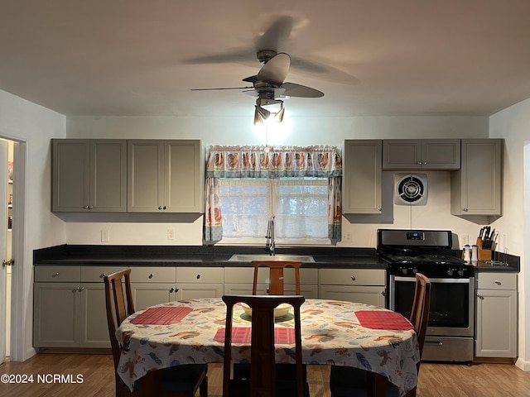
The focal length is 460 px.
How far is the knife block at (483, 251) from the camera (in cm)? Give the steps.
Endpoints: (479, 237), (481, 261)
True size ≈ 24.2 cm
Apparent size = sqrt((481 - 479)^2 + (261 - 237)^2) = 24 px
Distance from the camera = focal length * true size / apparent size = 460 * 24.2 / 24 = 463.8 cm
